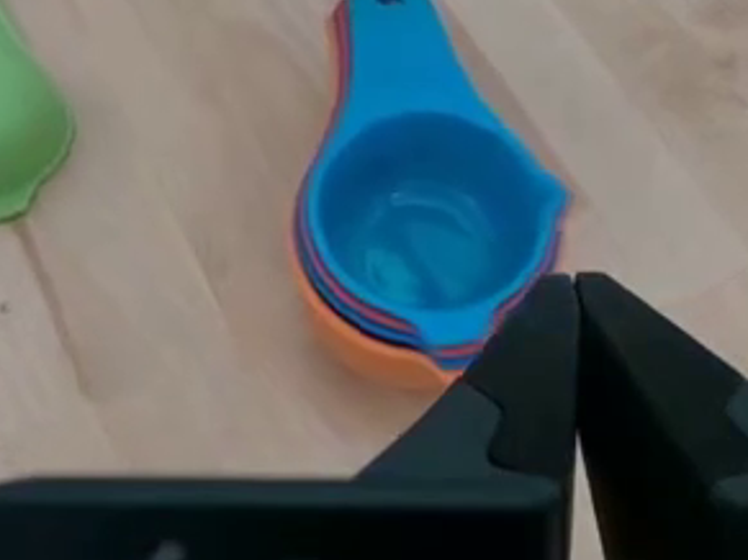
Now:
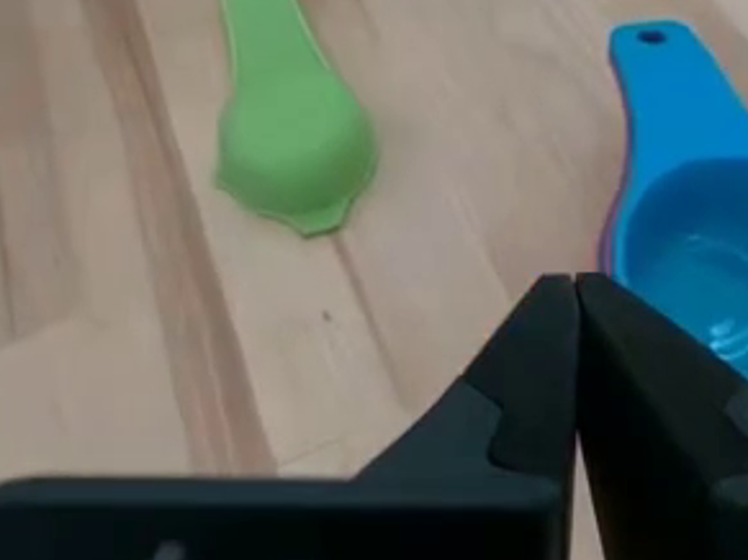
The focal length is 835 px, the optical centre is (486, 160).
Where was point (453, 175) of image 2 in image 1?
[154, 156]
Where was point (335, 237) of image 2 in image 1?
[18, 224]
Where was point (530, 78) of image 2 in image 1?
[241, 56]
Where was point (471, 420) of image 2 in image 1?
on the gripper
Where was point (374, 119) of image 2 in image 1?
[68, 99]
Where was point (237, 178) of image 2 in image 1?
out of view
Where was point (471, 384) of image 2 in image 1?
on the gripper
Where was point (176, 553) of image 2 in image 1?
on the gripper
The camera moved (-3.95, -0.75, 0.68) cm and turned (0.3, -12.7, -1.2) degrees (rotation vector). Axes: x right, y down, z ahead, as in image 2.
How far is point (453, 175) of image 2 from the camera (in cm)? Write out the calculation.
In image 1: (154, 156)
Lens distortion: small
Corrected for the turn = (154, 156) rotated by (-0.3, 12.7, 1.2) degrees = (354, 156)
Parallax in x = 354 - 453 = -99 px
Pixels from centre = 354 - 486 = -132 px
Depth = (focal length * move right - pixels from centre * move ahead) / parallax = (835 * (-3.95) - (-132) * 0.68) / (-99) = (-3298.25 - (-89.76)) / (-99) = -3208.49 / (-99) = 32.4 cm
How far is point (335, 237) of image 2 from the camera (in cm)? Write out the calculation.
In image 1: (18, 224)
Lens distortion: small
Corrected for the turn = (18, 224) rotated by (-0.3, 12.7, 1.2) degrees = (236, 215)
Parallax in x = 236 - 335 = -99 px
Pixels from centre = 236 - 486 = -250 px
Depth = (focal length * move right - pixels from centre * move ahead) / parallax = (835 * (-3.95) - (-250) * 0.68) / (-99) = (-3298.25 - (-170)) / (-99) = -3128.25 / (-99) = 31.6 cm
